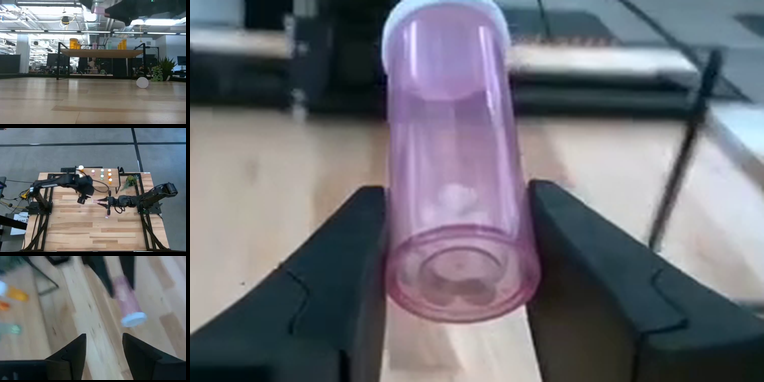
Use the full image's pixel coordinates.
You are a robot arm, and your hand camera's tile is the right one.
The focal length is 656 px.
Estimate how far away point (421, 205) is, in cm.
9.7
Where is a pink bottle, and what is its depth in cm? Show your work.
Location: (449, 173)
Endpoints: (388, 154), (517, 152)
Size in the image = sqrt((517 - 388)^2 + (154 - 152)^2) = 129 px
Physical size ≈ 2.1 cm
Distance from the camera = focal length * physical size / size in the image = 656 * 2.1 / 129 = 10.7 cm
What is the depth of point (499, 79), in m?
0.116
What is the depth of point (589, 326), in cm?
7.4
